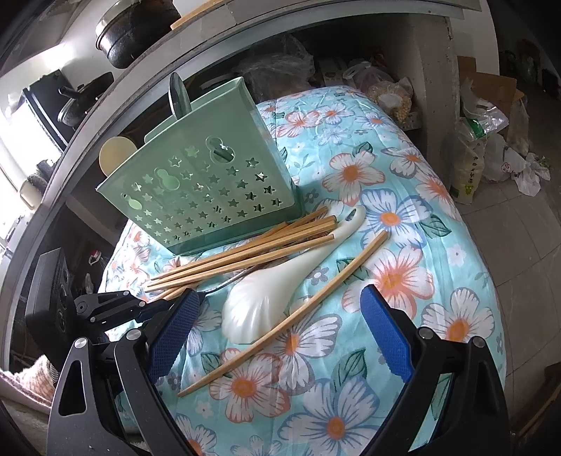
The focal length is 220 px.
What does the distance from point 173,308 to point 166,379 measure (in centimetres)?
14.7

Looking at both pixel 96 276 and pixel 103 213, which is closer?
pixel 103 213

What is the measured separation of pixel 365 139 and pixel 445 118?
46.1 centimetres

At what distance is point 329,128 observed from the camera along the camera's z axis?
0.274 metres

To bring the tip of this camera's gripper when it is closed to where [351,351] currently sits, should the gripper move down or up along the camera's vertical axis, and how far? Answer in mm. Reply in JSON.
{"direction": "down", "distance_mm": 47}

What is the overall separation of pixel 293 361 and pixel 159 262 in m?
0.212

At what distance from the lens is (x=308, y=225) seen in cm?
20.1

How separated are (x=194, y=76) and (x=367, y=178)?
2.800 ft

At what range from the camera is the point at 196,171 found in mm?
169

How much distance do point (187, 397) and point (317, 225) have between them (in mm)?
205

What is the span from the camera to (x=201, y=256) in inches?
9.42

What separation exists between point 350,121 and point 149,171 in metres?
0.267

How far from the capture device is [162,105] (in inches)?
32.17

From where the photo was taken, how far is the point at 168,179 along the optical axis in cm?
17.1

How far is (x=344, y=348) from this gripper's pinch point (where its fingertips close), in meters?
0.065

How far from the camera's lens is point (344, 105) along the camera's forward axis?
0.986ft

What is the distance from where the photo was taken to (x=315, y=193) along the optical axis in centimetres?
22.9

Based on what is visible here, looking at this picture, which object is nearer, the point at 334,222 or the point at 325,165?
the point at 334,222

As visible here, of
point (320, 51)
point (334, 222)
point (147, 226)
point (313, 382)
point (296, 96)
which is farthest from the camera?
point (320, 51)

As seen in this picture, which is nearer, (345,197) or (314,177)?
(345,197)

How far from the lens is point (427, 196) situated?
16.4cm

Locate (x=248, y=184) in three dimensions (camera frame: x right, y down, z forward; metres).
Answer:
(-0.026, -0.041, 0.185)

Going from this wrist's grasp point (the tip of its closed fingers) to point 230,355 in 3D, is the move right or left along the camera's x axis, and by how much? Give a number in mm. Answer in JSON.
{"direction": "left", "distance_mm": 41}

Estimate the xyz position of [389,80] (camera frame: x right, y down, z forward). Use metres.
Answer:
(0.339, -0.463, 0.472)

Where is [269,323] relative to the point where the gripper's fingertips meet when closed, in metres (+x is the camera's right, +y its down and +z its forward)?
(-0.008, 0.036, 0.032)

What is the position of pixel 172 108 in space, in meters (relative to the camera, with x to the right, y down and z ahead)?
(-0.075, -0.088, 0.123)

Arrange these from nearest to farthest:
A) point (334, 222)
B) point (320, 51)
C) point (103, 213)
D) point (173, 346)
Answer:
point (173, 346), point (334, 222), point (320, 51), point (103, 213)
